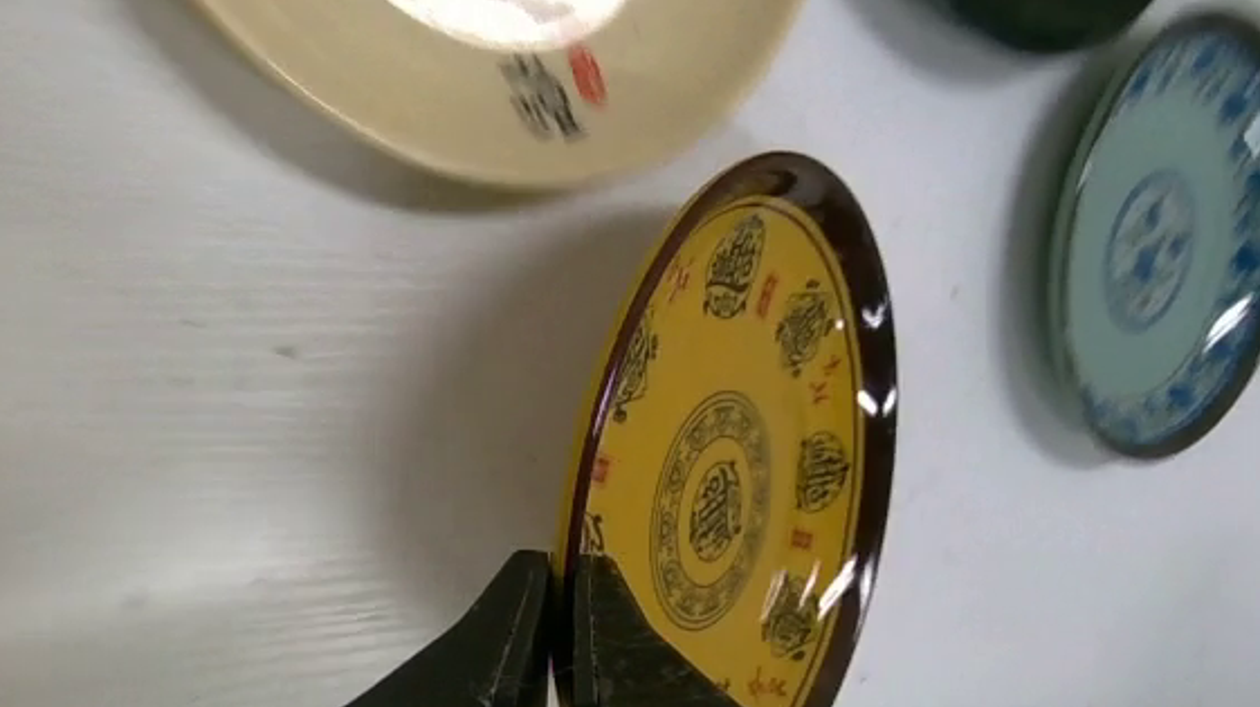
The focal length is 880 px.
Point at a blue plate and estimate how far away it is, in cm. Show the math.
Pixel: (1182, 203)
Opposite edges: (1121, 453), (1230, 20)
Apparent span = √((1230 − 1121)² + (453 − 20)²) = 447 px
Physical span ≈ 14.6 cm
Distance from the camera = focal length × physical span ÷ apparent span = 880 × 14.6 ÷ 447 = 28.7 cm
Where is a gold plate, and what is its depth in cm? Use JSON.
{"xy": [737, 450], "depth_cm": 20.5}
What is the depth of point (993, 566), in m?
0.31
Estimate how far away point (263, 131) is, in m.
0.16
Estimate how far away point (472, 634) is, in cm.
10.5
